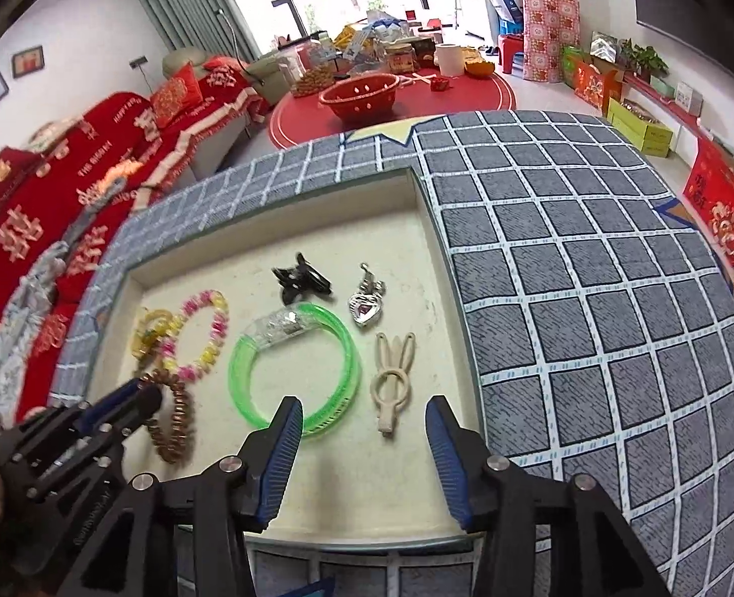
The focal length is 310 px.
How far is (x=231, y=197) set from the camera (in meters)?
0.32

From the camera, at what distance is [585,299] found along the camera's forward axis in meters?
0.15

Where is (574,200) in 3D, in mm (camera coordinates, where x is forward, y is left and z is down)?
(193, -160, -80)

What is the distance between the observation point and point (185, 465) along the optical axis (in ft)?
0.49

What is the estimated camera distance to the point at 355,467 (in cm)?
13.3

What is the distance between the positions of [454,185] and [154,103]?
2312 millimetres

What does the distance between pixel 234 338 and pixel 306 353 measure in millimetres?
58

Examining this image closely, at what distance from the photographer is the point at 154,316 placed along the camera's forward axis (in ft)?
0.76

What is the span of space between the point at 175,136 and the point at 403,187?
1.54 meters

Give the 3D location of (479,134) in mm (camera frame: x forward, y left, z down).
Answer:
(266, -112, -166)

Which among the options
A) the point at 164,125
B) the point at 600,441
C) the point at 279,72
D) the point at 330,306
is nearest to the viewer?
the point at 600,441

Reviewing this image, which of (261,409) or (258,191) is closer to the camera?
(261,409)

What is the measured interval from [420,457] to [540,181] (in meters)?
0.22

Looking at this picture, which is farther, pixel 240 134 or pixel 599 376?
pixel 240 134

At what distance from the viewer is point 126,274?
24.6 centimetres

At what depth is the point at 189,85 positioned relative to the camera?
1407 millimetres

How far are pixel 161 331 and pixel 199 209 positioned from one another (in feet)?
0.62

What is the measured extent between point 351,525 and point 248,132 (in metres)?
2.36

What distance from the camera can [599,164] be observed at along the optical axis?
210 millimetres

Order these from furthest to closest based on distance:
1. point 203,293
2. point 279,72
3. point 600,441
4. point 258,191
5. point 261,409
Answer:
point 279,72 → point 258,191 → point 203,293 → point 261,409 → point 600,441

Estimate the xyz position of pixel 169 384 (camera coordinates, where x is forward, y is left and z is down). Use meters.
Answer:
(0.174, 0.135, 0.056)

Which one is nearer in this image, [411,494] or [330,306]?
[411,494]

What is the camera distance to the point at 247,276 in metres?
0.22
